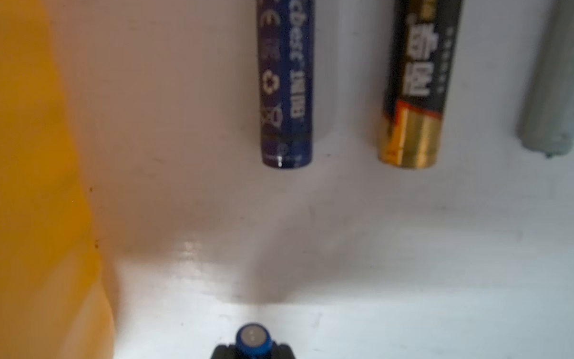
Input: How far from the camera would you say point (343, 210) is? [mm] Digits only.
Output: 98
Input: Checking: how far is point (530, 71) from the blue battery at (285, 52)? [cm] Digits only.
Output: 6.3
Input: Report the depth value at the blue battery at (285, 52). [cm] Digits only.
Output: 7.0
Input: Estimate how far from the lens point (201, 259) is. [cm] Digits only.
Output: 10.0
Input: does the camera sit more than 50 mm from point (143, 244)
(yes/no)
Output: yes
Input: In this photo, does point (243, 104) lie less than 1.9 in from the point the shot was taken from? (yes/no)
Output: no
